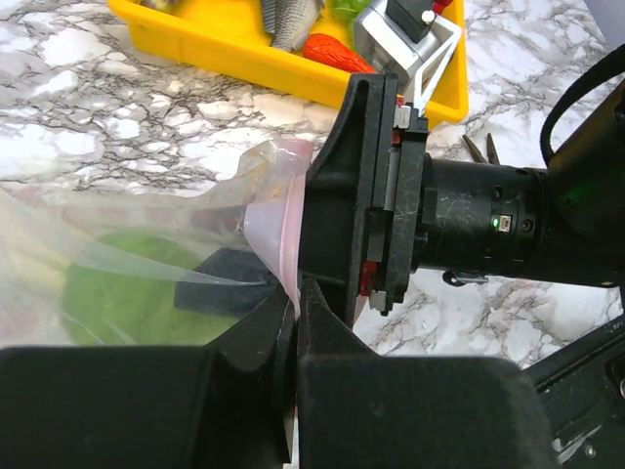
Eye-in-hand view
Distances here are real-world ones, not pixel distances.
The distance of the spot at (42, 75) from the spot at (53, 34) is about 4.8 centimetres.
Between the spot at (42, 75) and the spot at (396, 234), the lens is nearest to the spot at (396, 234).
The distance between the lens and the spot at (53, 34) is 36.4 centimetres.
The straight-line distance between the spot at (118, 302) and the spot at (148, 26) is 24.4 centimetres.
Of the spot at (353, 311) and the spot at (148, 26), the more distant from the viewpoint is the spot at (148, 26).
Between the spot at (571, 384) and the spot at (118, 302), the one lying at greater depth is the spot at (571, 384).
